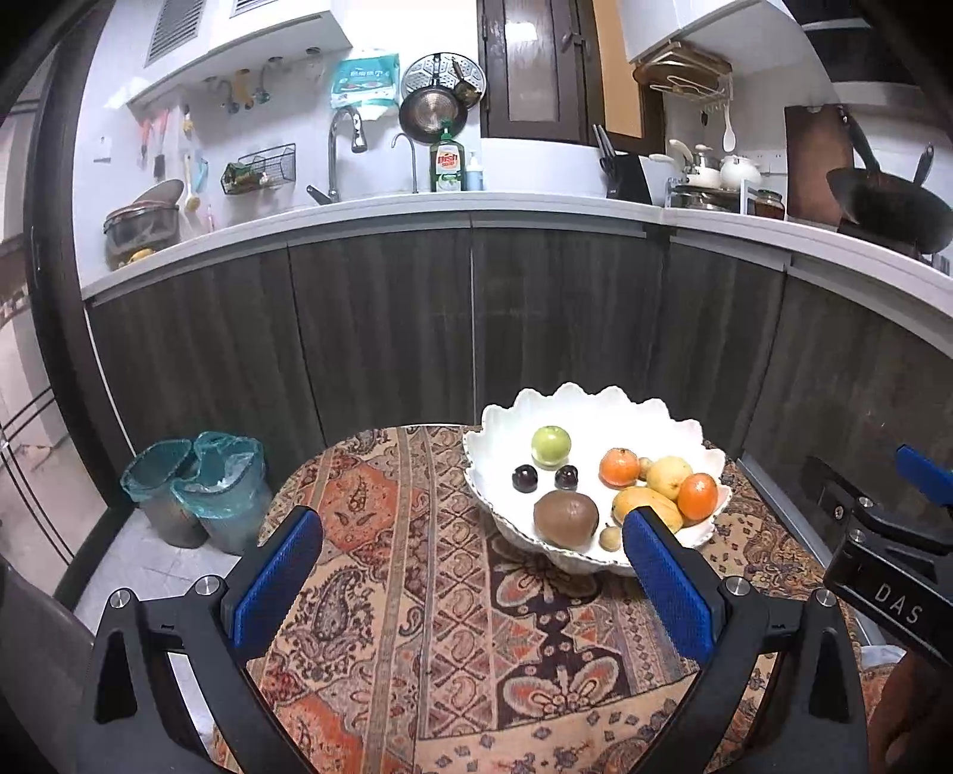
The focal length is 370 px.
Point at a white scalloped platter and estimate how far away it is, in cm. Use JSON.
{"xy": [603, 420], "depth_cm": 46.1}
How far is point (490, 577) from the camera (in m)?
0.300
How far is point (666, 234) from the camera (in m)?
0.681
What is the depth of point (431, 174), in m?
1.003
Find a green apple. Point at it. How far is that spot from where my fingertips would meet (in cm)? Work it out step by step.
Where the fingertips would meet: pixel (471, 499), depth ≈ 13.1 cm
Green apple: pixel (551, 442), depth ≈ 40.8 cm
Forward = object depth − fingertip depth = 40.8 − 13.1 = 27.7 cm
Right of the fingertips ≈ 8.9 cm
Down from the fingertips ≈ 0.8 cm
Straight-line distance = √(forward² + right² + down²) = √(27.7² + 8.9² + 0.8²) = 29.1 cm
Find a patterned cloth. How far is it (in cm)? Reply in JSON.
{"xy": [432, 646], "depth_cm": 23.9}
